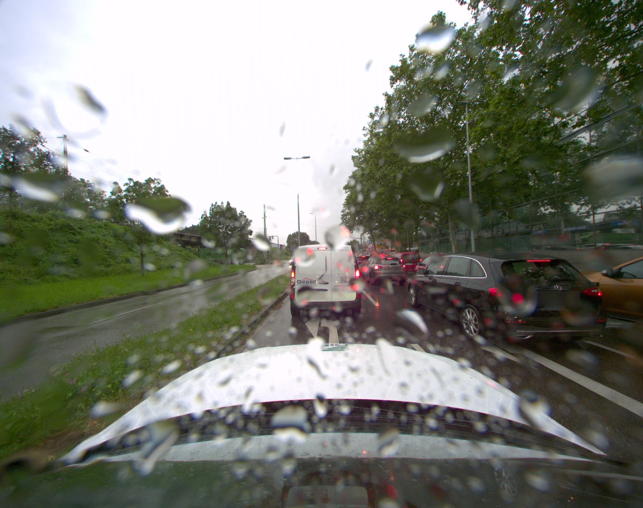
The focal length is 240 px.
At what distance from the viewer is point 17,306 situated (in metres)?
8.23

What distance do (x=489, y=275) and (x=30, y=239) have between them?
28240 millimetres

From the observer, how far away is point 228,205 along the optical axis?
105ft

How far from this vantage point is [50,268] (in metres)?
14.7

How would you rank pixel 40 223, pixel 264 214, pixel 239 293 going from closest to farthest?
1. pixel 239 293
2. pixel 40 223
3. pixel 264 214

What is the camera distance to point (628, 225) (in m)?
14.7

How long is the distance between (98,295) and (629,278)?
16.6 m

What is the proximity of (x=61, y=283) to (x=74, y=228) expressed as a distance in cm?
1139

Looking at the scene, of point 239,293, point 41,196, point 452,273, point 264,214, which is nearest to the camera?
point 452,273

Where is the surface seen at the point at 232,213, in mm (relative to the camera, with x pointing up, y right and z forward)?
(5106, -12420, 31884)

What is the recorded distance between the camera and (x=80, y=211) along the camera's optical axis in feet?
189

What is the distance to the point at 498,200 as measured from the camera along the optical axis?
50.7 ft

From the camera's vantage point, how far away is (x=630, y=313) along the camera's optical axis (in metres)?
4.16

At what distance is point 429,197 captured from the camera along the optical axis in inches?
682

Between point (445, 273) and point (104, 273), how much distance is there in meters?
22.1

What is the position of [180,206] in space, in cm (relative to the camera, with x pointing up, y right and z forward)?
(371, -1181, 1947)

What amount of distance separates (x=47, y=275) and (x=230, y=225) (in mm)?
17494

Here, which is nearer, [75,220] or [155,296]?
[155,296]

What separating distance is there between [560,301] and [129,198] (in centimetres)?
2176

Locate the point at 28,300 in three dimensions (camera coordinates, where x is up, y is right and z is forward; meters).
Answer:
(-1.73, -10.96, 8.87)

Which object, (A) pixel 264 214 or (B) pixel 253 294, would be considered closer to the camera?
(B) pixel 253 294

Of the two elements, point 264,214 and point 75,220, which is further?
point 264,214

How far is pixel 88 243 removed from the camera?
21487 millimetres
